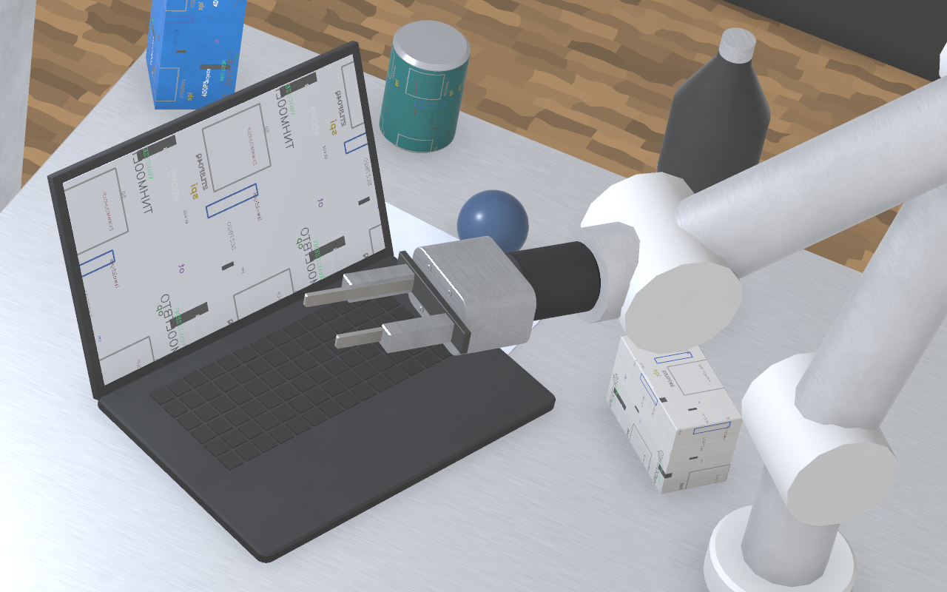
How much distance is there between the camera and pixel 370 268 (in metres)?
3.328

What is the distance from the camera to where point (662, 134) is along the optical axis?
468.2 cm

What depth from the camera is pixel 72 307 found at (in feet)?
10.670

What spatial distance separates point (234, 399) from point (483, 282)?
478mm

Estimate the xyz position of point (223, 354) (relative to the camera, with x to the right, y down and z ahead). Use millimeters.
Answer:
(-221, 52, 3216)

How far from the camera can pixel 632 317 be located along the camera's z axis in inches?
111.20

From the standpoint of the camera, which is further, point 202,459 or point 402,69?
point 402,69

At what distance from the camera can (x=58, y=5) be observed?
15.405 ft

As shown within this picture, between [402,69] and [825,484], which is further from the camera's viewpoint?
[402,69]

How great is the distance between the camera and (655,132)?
4684mm

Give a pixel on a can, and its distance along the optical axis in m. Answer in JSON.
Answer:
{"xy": [424, 86], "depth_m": 3.418}

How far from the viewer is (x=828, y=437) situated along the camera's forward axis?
2.949 m

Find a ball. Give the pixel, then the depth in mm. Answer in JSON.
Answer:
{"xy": [494, 220], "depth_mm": 3330}

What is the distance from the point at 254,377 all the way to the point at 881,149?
67.7cm

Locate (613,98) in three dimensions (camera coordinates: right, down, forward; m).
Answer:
(0.182, -0.256, 4.721)

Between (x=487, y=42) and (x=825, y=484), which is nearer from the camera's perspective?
(x=825, y=484)

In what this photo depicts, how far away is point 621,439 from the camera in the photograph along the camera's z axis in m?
3.231

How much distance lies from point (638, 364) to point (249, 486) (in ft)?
1.184

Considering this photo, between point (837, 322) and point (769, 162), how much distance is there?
176 millimetres
